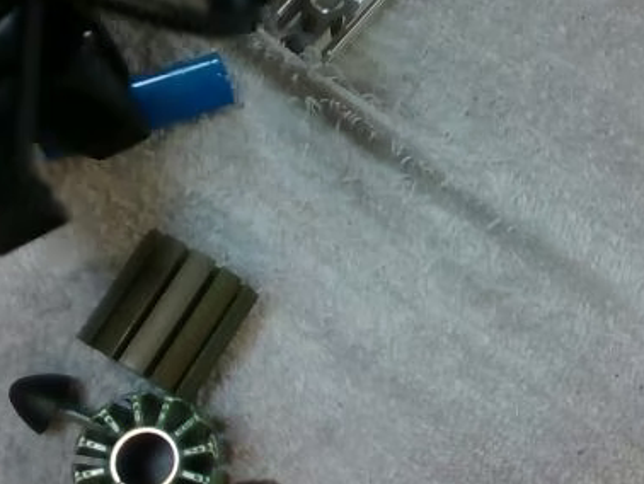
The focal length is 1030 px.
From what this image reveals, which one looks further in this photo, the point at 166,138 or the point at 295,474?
the point at 166,138

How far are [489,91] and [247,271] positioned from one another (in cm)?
10.8

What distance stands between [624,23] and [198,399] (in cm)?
20.3

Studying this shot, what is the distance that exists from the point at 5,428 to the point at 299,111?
14.1 centimetres

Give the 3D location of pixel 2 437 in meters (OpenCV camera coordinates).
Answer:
(-0.100, 0.062, 0.338)

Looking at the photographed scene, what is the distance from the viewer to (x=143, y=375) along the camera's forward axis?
1.009 ft

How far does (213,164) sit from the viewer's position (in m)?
0.361

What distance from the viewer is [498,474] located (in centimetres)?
33.5

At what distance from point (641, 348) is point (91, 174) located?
0.641 feet

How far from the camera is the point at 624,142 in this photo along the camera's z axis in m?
0.364

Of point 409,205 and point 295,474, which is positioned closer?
point 295,474

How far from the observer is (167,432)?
0.301 metres

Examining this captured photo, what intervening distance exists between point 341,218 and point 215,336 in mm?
65

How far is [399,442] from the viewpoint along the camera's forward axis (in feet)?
1.110

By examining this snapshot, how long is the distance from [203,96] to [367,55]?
6.0cm

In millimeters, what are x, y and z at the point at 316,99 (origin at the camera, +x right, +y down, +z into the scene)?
(-2, -50, 366)

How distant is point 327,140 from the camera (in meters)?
0.363

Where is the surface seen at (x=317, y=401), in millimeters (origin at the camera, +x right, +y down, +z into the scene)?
(-1, 52, 342)

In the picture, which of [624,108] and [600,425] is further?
[624,108]

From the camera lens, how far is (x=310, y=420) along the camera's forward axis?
340 mm

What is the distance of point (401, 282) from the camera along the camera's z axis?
0.351 metres
